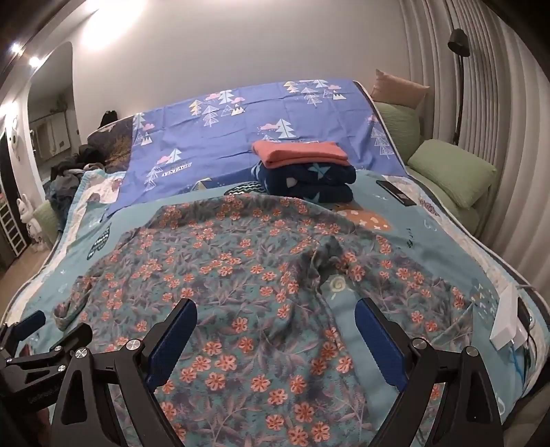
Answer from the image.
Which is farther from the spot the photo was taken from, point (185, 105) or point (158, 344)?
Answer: Point (185, 105).
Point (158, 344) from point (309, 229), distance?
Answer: ~32.1 cm.
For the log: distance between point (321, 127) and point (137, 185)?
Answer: ~98.6 cm.
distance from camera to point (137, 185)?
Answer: ~89.0 cm.
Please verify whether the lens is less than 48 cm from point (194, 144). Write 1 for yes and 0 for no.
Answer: 0
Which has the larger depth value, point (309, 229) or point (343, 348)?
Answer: Point (309, 229).
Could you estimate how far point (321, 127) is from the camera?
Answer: ~95.8 cm.
